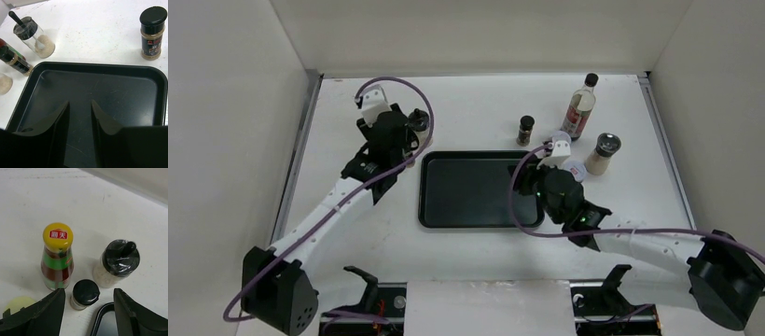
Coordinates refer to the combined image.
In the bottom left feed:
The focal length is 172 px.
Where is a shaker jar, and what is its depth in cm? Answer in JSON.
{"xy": [117, 263], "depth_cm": 28.1}
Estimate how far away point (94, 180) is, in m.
0.470
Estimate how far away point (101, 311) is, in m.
0.339
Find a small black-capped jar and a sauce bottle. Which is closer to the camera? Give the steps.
Small black-capped jar: pixel (84, 293), depth ≈ 26.0 cm
Sauce bottle: pixel (57, 257), depth ≈ 20.8 cm
Comparison: 20.8 < 26.0
Closer to the camera: sauce bottle
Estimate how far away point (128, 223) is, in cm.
44.7
